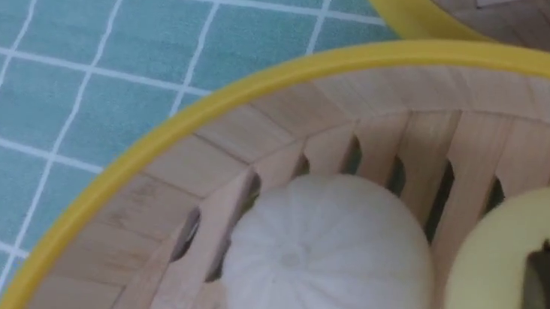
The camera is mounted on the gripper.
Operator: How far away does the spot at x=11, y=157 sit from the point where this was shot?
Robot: 31.5 cm
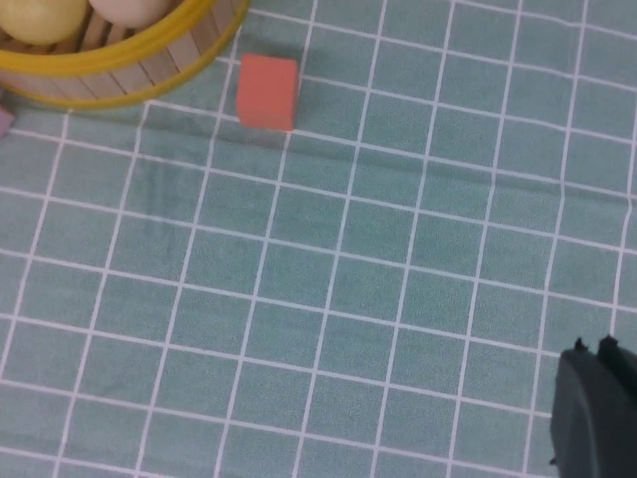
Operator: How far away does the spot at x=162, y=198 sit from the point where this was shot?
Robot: 41.5 cm
